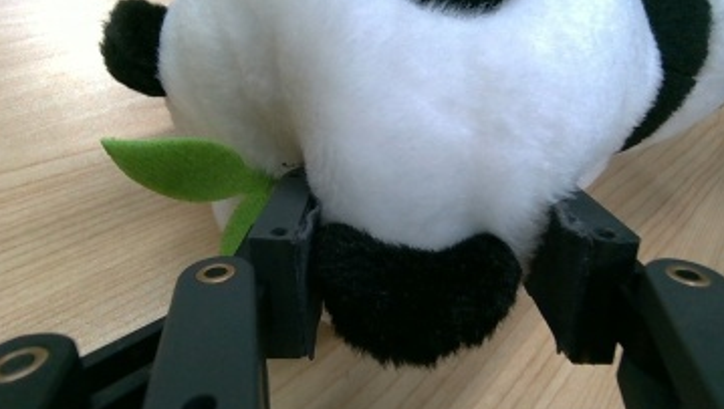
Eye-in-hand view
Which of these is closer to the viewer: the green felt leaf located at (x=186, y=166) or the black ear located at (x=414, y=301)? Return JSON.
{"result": "black ear"}
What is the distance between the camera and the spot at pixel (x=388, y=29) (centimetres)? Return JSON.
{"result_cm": 8.0}
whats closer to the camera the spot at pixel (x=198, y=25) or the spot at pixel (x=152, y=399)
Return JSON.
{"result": "spot at pixel (x=152, y=399)"}
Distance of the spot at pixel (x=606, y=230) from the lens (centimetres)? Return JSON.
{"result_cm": 7.4}
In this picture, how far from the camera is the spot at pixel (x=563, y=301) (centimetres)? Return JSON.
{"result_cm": 7.9}
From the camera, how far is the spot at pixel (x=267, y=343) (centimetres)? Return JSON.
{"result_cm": 7.8}
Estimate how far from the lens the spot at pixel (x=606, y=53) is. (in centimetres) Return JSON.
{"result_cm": 8.6}
